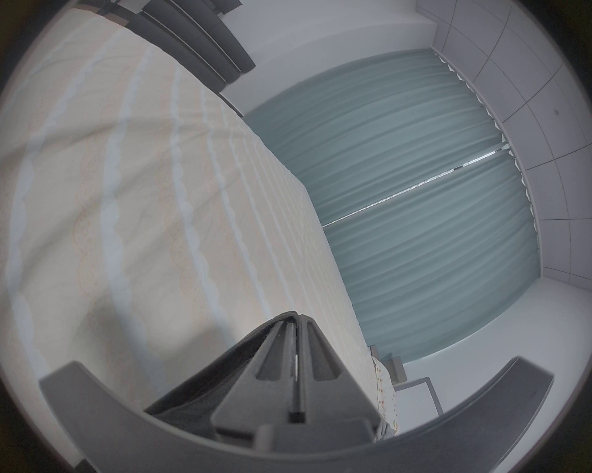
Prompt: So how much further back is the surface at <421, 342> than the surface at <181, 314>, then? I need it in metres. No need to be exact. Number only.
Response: 1.1

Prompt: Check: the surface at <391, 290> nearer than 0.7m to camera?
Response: no

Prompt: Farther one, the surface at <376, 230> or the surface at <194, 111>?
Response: surface at <376, 230>

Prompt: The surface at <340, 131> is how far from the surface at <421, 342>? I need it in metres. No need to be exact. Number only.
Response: 2.3

